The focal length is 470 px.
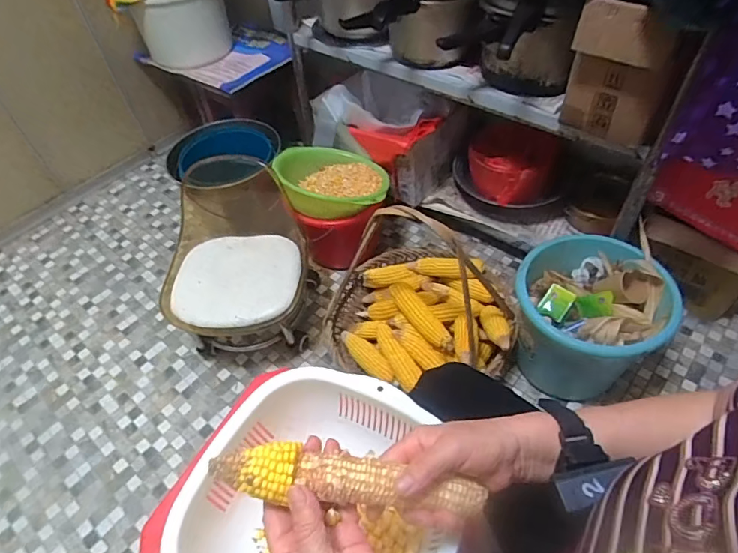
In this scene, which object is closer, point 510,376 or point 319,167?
point 510,376

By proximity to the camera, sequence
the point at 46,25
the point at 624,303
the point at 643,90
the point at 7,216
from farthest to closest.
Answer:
the point at 7,216, the point at 46,25, the point at 624,303, the point at 643,90

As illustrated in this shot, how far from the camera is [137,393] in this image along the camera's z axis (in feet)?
3.79

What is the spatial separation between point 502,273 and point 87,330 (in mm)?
1137

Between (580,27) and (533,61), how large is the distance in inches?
6.75

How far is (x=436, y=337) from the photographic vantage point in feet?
3.35

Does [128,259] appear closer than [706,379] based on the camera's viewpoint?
No

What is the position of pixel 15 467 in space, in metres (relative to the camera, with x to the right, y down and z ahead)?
(-0.797, 0.432, 1.062)

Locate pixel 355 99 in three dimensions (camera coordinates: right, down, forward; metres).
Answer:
(-0.037, -0.477, 1.266)

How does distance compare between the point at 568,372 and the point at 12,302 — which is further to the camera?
the point at 12,302

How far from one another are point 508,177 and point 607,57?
1.356 feet

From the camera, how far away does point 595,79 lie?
0.80 metres

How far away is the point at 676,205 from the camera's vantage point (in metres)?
0.98

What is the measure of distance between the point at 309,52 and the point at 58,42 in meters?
0.72

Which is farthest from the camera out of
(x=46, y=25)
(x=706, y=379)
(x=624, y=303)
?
(x=46, y=25)

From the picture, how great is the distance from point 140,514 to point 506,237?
1.07 m

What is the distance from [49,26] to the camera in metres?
1.30

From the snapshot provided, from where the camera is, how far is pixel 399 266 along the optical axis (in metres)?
1.19

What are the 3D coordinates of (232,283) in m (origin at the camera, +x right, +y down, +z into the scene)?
(-0.316, 0.017, 1.095)

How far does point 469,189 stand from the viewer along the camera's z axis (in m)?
1.22

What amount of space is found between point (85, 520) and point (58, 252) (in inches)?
33.28

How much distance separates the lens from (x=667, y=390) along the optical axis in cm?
103.2

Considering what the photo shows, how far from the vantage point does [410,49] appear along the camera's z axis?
1076 millimetres
